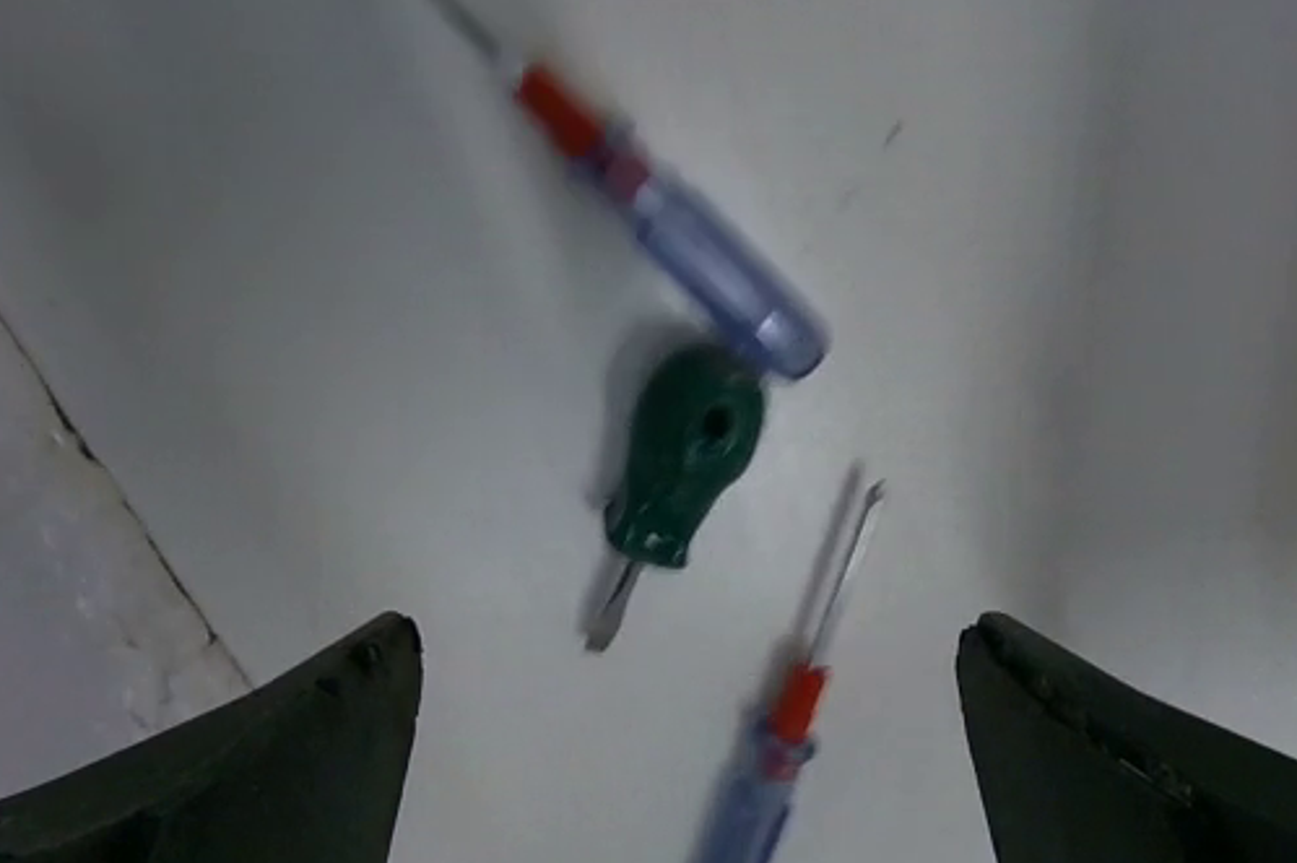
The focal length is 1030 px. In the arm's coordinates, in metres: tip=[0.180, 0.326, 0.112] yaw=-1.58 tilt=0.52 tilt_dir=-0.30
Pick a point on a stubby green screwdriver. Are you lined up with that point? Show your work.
Stubby green screwdriver: pixel (684, 456)
Going straight down, the gripper lands at: (608, 394)
Offset right in the picture ≈ 0.017 m
Offset up in the picture ≈ -0.013 m
Picture right, in the arm's axes = (cos(yaw), sin(yaw)) = (cos(-1.58), sin(-1.58)) = (-0.009, -1.000)
Picture up, in the arm's axes = (-sin(yaw), cos(yaw)) = (1.000, -0.009)
Move = offset right × picture right + offset up × picture up = 0.017 × (-0.009, -1.000) + (-0.013) × (1.000, -0.009) = (-0.013, -0.017) m
Target = tip + move = (0.180, 0.326) + (-0.013, -0.017) = (0.167, 0.309) m
Length of the move = √((-0.013)² + (-0.017)²) = 0.021 m
Lined up (within 0.02 m)? 0.021 ≥ 0.02, so no
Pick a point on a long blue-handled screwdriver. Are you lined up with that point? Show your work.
Long blue-handled screwdriver: pixel (684, 245)
Going straight down, the gripper lands at: (608, 394)
Offset right in the picture ≈ 0.020 m
Offset up in the picture ≈ 0.039 m
Picture right, in the arm's axes = (cos(yaw), sin(yaw)) = (cos(-1.58), sin(-1.58)) = (-0.009, -1.000)
Picture up, in the arm's axes = (-sin(yaw), cos(yaw)) = (1.000, -0.009)
Move = offset right × picture right + offset up × picture up = 0.020 × (-0.009, -1.000) + 0.039 × (1.000, -0.009) = (0.039, -0.020) m
Target = tip + move = (0.180, 0.326) + (0.039, -0.020) = (0.219, 0.306) m
Length of the move = √(0.039² + (-0.020)²) = 0.044 m
Lined up (within 0.02 m)? 0.044 ≥ 0.02, so no
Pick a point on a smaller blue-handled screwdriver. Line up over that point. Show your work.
Smaller blue-handled screwdriver: pixel (768, 781)
Going straight down, the gripper lands at: (608, 394)
Offset right in the picture ≈ 0.043 m
Offset up in the picture ≈ -0.122 m
Picture right, in the arm's axes = (cos(yaw), sin(yaw)) = (cos(-1.58), sin(-1.58)) = (-0.009, -1.000)
Picture up, in the arm's axes = (-sin(yaw), cos(yaw)) = (1.000, -0.009)
Move = offset right × picture right + offset up × picture up = 0.043 × (-0.009, -1.000) + (-0.122) × (1.000, -0.009) = (-0.122, -0.042) m
Target = tip + move = (0.180, 0.326) + (-0.122, -0.042) = (0.058, 0.284) m
Length of the move = √((-0.122)² + (-0.042)²) = 0.129 m
Lined up to begin with (within 0.02 m)? 0.129 ≥ 0.02, so no
